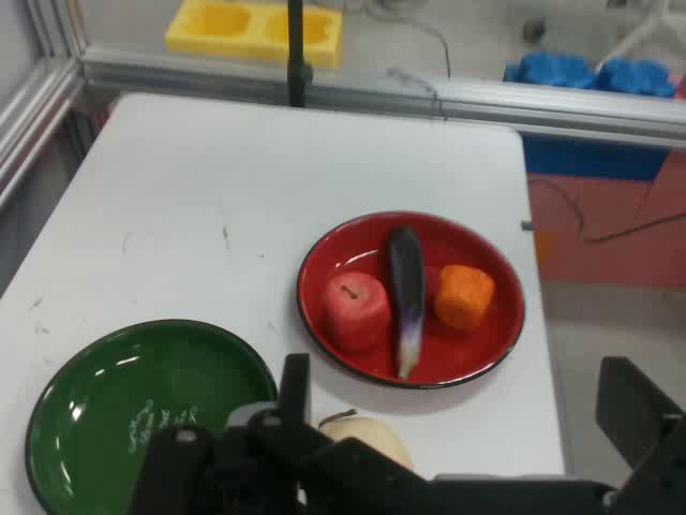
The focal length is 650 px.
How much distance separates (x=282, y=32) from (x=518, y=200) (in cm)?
63.9

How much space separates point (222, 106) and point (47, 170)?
346 mm

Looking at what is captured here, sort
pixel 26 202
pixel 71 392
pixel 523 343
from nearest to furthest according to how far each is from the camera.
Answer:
1. pixel 71 392
2. pixel 523 343
3. pixel 26 202

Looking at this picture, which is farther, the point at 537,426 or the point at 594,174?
the point at 594,174

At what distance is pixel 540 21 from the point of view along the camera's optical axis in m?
2.820

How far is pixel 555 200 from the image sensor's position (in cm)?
134.7

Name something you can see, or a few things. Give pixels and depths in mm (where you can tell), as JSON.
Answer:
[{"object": "orange carrot chunk", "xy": [463, 296], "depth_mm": 660}, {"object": "red apple", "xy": [356, 311], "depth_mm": 631}, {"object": "purple eggplant", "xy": [406, 296], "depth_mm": 690}, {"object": "red plate", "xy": [472, 354], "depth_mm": 674}, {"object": "pale yellow potato", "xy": [366, 438]}, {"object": "green plate", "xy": [139, 418], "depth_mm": 608}]

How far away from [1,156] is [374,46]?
1941 millimetres

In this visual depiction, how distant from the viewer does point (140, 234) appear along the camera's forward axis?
782mm

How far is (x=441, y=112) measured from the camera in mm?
1064

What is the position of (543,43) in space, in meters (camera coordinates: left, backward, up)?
(-0.825, -2.693, 0.880)

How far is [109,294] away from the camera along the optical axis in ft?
2.357

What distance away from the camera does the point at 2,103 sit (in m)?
0.975

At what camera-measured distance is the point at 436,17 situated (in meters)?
2.793

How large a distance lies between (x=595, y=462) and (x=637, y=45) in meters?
1.898

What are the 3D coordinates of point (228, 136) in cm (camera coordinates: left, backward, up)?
(16.2, -91.5, 16.9)

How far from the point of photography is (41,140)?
37.51 inches

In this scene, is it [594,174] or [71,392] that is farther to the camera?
[594,174]
